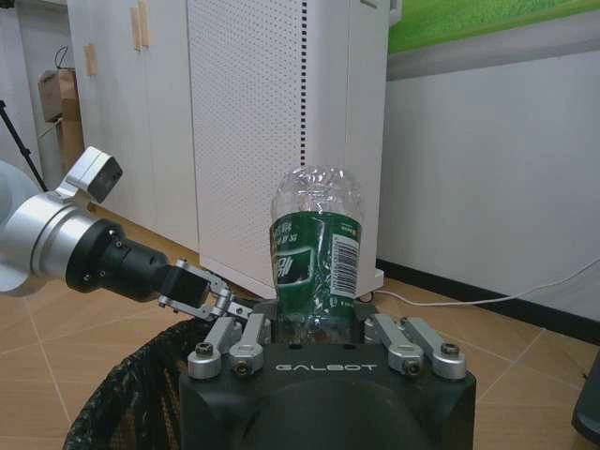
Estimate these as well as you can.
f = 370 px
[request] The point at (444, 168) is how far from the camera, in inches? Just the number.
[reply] 44.1
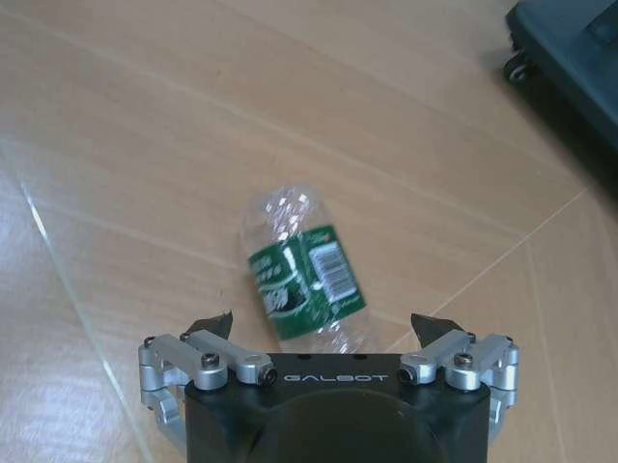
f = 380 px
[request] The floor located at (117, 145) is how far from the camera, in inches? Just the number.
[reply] 10.1
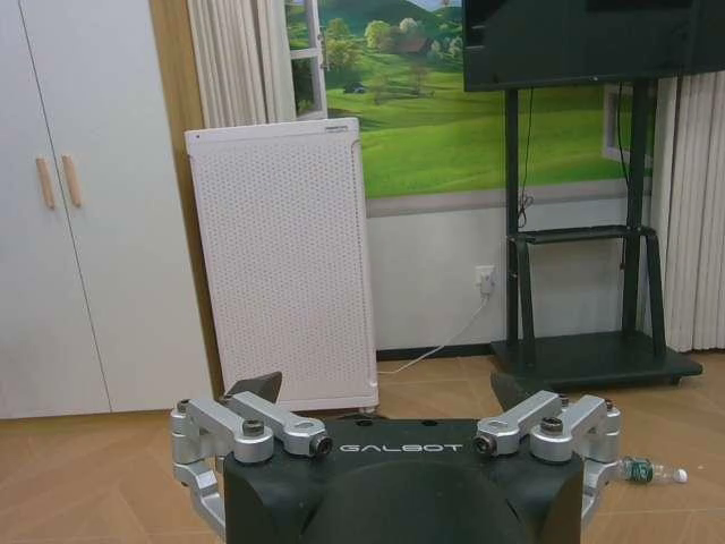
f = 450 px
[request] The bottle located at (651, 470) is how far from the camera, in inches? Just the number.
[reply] 47.5
